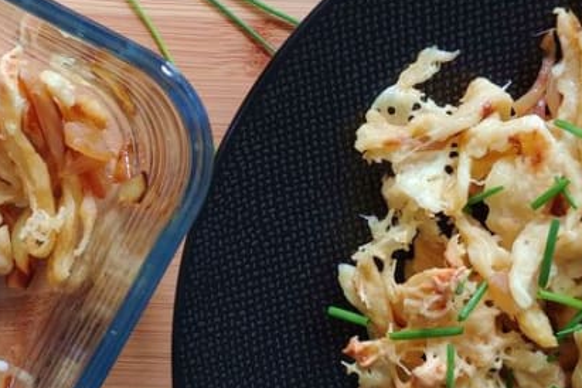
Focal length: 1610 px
### Please work out how wide the long chive stalk at <548, 252> is.
0.4 cm

### How wide is the green herb garnish at <426, 333>, for grasping purposes?
0.3 cm

### Sanity check: how long is the green herb garnish at <426, 333> really?
2.3 cm

### How long is the long chive stalk at <548, 252> at its longest point?
2.1 cm

### Using depth, how far is the green herb garnish at <426, 333> from the long chive stalk at <548, 252>?
4.5 cm

### Along the viewing direction, how far away is the green herb garnish at <426, 333>?
50.4 cm

